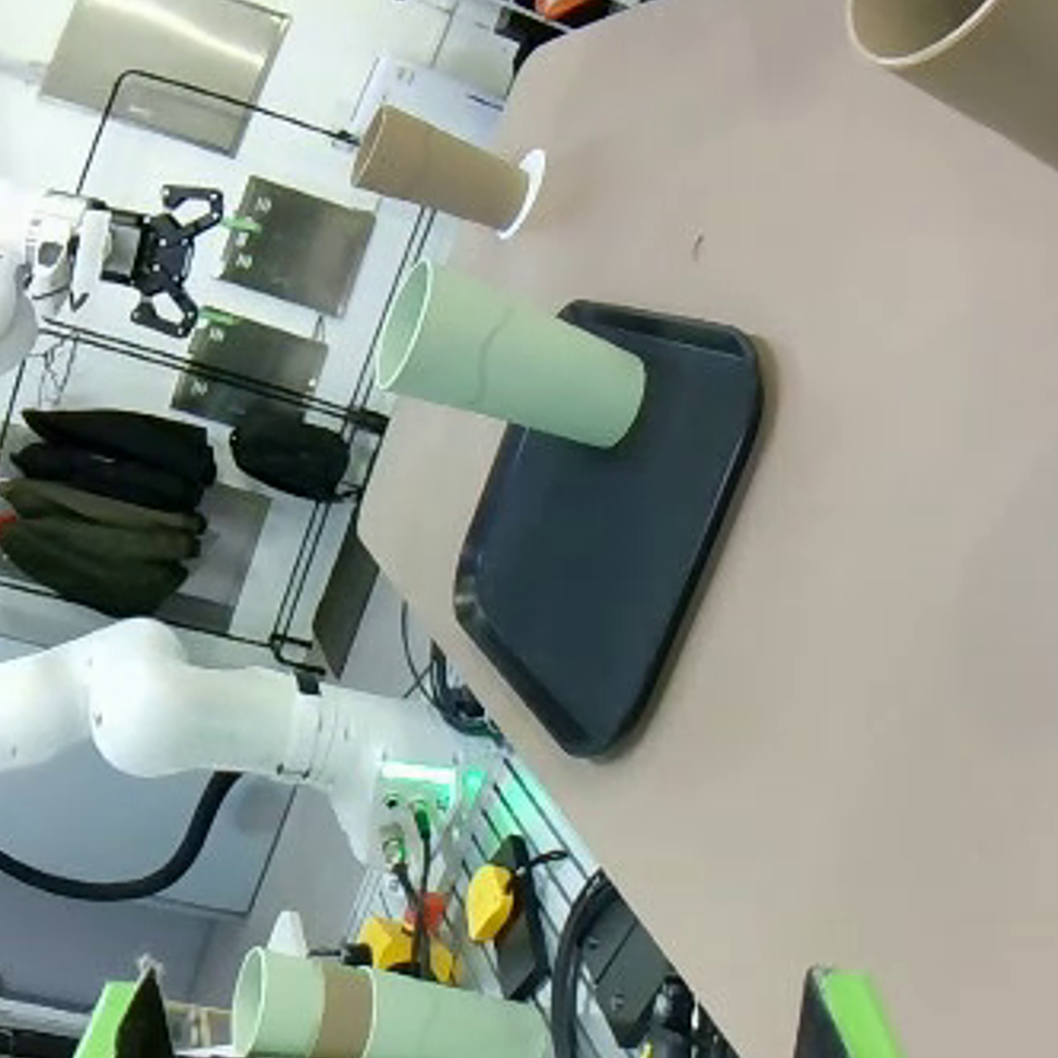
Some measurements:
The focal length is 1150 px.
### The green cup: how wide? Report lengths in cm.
7.2 centimeters.

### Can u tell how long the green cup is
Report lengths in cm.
17.3 centimeters.

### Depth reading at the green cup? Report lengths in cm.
66.7 centimeters.

